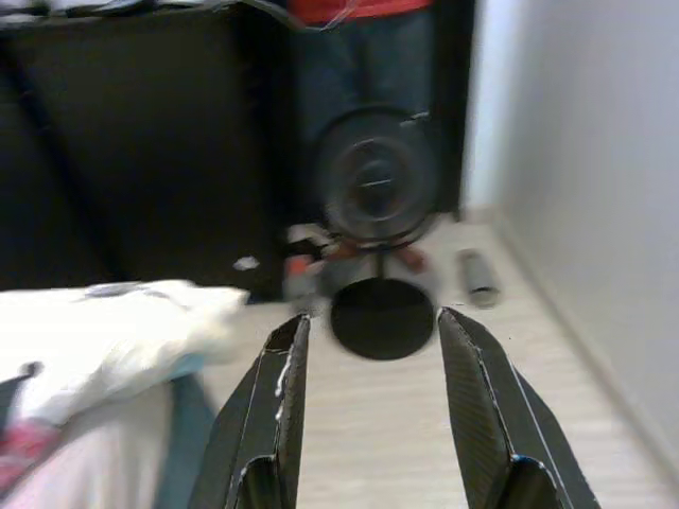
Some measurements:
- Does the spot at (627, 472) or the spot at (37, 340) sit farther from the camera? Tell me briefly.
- The spot at (627, 472).
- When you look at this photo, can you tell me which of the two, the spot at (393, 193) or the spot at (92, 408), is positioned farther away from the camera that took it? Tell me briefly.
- The spot at (393, 193) is farther.
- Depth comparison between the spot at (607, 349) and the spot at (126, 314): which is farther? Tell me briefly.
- It's the spot at (607, 349).
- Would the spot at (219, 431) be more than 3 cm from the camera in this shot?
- Yes.
